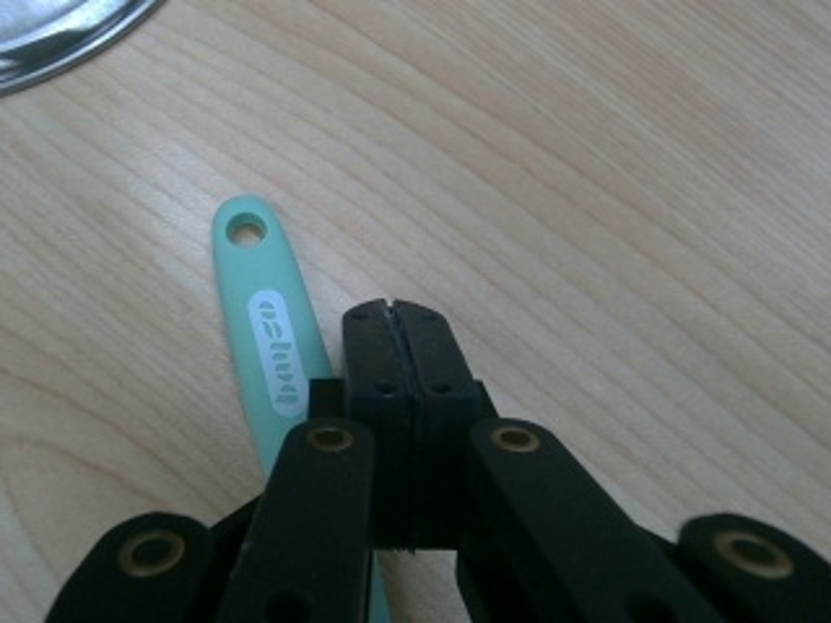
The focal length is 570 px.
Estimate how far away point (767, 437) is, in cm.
11.6
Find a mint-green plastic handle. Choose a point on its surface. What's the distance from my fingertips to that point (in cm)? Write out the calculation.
Where the fingertips would meet: pixel (386, 344), depth ≈ 11.2 cm
Mint-green plastic handle: pixel (279, 354), depth ≈ 10.6 cm
Forward = object depth - fingertip depth = 10.6 - 11.2 = -0.6 cm
Right of the fingertips ≈ -2.1 cm
Down from the fingertips ≈ 0.2 cm
Distance = √(forward² + right² + down²) = √((-0.6)² + (-2.1)² + 0.2²) = 2.2 cm
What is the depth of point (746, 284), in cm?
12.6
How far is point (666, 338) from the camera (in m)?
0.121
